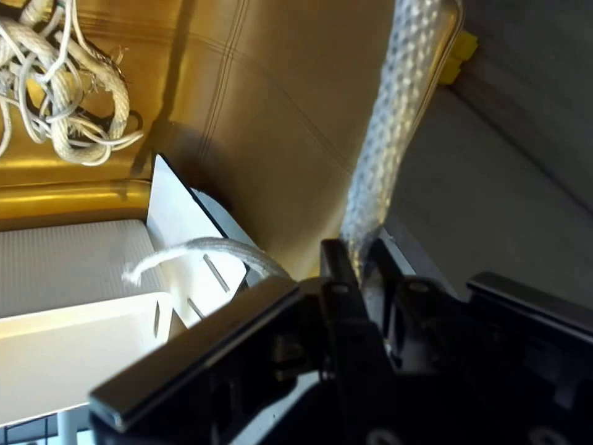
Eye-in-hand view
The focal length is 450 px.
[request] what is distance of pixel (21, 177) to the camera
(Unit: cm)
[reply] It's 57.6 cm away.
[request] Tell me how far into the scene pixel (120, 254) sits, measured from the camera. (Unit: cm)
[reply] Roughly 64.8 cm.
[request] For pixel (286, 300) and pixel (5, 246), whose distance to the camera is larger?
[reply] That's pixel (5, 246).
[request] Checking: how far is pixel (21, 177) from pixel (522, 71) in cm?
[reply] Roughly 100.1 cm.
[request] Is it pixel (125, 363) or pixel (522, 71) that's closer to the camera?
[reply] Pixel (125, 363), by the look of it.
